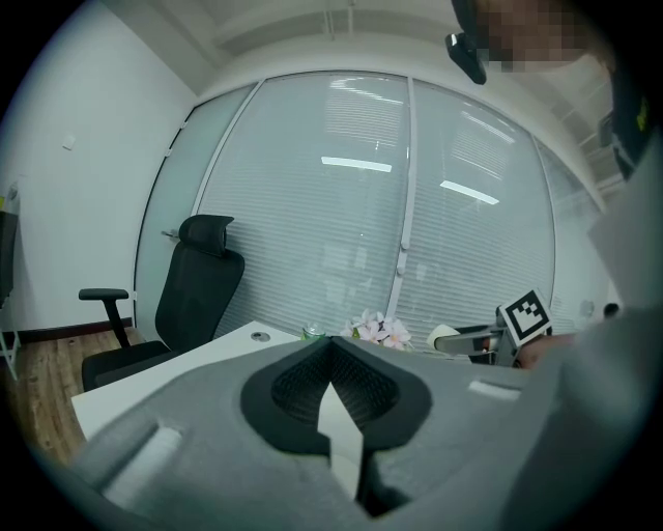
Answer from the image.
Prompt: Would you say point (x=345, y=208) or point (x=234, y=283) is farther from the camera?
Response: point (x=345, y=208)

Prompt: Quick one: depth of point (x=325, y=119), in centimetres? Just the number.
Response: 66.4

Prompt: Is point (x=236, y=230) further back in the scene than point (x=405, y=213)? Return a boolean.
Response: true

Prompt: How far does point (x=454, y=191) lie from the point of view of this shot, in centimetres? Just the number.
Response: 56.9

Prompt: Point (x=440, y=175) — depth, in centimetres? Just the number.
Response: 57.9

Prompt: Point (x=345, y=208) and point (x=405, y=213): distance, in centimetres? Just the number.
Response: 24.4

